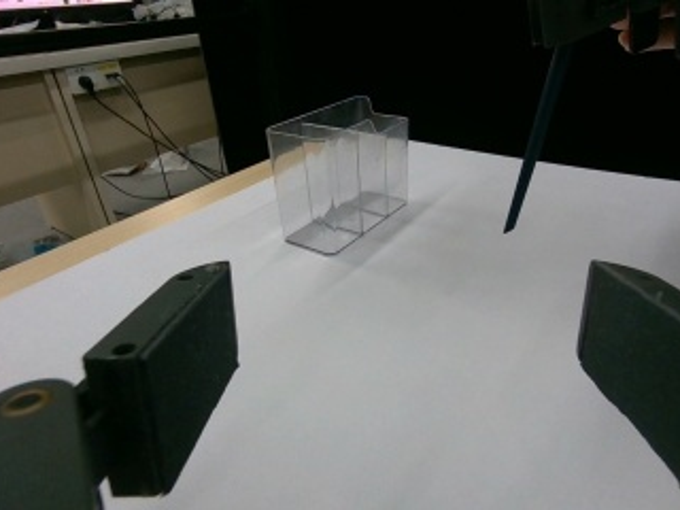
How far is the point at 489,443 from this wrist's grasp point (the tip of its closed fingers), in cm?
15.1

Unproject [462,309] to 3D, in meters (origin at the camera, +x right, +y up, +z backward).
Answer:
(0.085, -0.038, -0.314)

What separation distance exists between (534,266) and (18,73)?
1559 mm

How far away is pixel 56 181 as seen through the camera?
5.097ft

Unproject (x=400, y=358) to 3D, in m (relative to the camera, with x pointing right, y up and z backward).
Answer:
(0.037, -0.063, -0.278)

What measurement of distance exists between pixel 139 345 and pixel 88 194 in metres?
1.791

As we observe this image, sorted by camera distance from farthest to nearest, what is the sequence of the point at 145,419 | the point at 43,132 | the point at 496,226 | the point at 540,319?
the point at 43,132
the point at 496,226
the point at 540,319
the point at 145,419

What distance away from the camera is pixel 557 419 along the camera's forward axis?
23.0 cm

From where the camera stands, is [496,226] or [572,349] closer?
[572,349]

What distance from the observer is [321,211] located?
37.9 cm

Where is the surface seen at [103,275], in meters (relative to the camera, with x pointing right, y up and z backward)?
(-0.193, -0.017, -0.389)

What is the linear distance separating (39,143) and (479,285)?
1.582 m

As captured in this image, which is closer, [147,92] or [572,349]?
[572,349]

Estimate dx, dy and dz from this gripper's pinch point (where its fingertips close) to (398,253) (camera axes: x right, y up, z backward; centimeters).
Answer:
(3.1, 0.7, -27.2)

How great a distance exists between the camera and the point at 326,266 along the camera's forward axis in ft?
1.235

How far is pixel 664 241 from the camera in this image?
0.370 metres

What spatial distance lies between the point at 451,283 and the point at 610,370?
258mm

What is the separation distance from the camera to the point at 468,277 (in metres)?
0.347

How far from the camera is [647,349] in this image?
2.93 inches

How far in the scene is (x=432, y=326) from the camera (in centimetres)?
30.2

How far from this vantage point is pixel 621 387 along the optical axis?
0.270ft

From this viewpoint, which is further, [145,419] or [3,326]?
[3,326]

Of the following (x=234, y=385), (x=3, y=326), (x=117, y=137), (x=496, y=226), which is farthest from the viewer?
(x=117, y=137)

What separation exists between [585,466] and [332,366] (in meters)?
0.142

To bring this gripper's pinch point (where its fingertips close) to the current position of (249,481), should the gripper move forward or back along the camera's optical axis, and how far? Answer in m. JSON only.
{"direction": "forward", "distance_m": 0.105}

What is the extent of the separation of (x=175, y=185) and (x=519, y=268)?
1.754 metres

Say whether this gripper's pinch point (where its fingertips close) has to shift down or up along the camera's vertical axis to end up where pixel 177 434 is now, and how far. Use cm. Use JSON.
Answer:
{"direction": "down", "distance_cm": 2.2}
